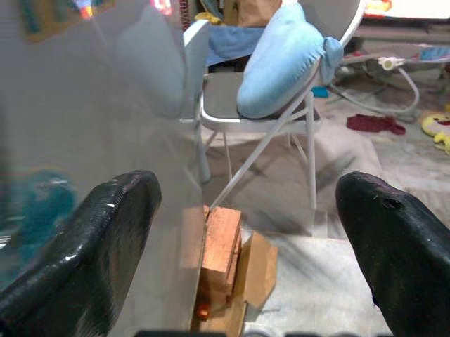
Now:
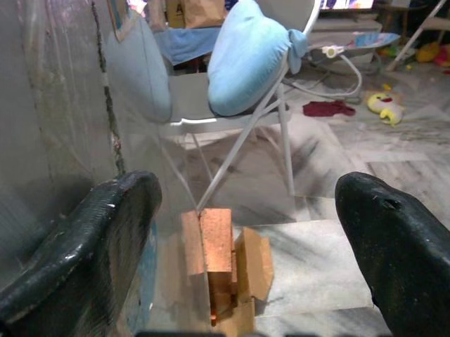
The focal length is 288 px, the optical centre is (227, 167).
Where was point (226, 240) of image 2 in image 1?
[229, 241]
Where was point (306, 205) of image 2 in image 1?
[326, 221]
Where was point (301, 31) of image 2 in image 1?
[338, 39]
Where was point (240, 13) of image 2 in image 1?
[283, 16]
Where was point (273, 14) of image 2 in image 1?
[315, 20]
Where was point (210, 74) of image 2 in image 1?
[244, 75]
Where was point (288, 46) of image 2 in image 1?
[320, 54]
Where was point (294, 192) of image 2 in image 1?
[316, 205]
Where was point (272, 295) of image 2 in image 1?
[268, 305]
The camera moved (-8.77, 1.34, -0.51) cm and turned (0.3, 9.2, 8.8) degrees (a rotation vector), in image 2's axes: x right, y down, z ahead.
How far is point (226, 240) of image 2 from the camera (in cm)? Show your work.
Same point in image 1: (229, 241)
Lens distortion: small
Corrected for the turn = (229, 241) rotated by (-0.3, -9.2, -8.8) degrees = (194, 246)
Shift in x = 194 - 226 = -32 px
Pixels from centre = 194 - 227 = -33 px
Depth = (focal length × move right - pixels from centre × move ahead) / shift = (288 × (-8.77) - (-33) × (-0.51)) / (-32) = (-2525.76 - 16.83) / (-32) = -2542.59 / (-32) = 79.5 cm
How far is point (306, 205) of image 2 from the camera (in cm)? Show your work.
Same point in image 1: (326, 221)
Lens distortion: small
Corrected for the turn = (326, 221) rotated by (-0.3, -9.2, -8.8) degrees = (284, 209)
Shift in x = 284 - 306 = -22 px
Pixels from centre = 284 - 227 = 57 px
Depth = (focal length × move right - pixels from centre × move ahead) / shift = (288 × (-8.77) - 57 × (-0.51)) / (-22) = (-2525.76 - (-29.07)) / (-22) = -2496.69 / (-22) = 113.5 cm
